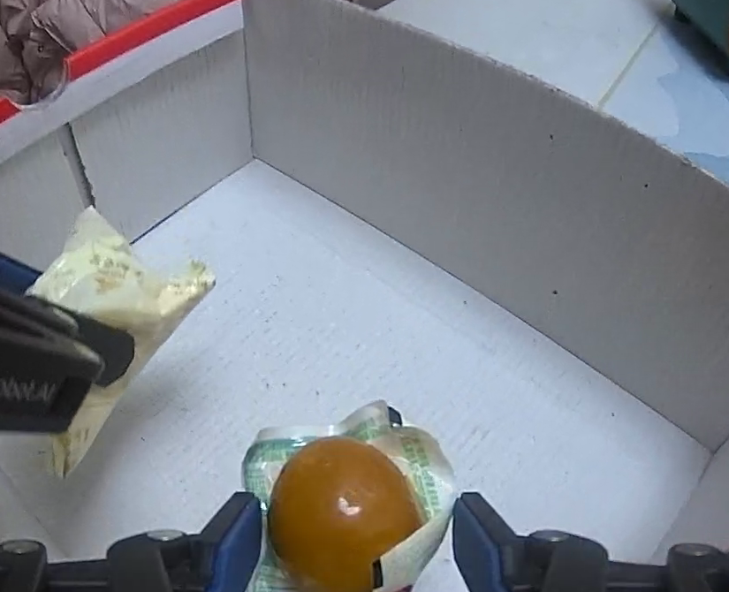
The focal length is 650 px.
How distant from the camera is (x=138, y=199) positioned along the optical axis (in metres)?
0.293

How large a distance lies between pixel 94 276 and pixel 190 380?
8.4 centimetres

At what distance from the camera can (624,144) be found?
201mm

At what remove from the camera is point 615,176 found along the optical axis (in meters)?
0.209

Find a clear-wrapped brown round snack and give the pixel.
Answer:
[341,516]

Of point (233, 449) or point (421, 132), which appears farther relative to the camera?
point (421, 132)

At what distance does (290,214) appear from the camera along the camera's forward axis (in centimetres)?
31.9

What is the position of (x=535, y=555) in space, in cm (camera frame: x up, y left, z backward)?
(-4.1, -2.7, -9.6)

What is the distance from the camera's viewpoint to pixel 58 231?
0.265 metres

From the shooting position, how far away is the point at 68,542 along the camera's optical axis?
21.1cm

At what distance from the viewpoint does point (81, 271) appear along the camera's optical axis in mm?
185

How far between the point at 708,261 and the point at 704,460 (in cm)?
8.9

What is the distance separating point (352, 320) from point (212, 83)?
0.129 m

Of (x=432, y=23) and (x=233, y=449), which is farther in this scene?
(x=432, y=23)

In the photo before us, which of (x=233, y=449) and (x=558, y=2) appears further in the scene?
(x=558, y=2)

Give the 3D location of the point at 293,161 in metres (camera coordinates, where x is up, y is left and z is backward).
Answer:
(0.068, 0.035, -0.326)

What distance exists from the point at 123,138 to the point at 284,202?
9.0 cm

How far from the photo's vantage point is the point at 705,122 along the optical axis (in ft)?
1.304
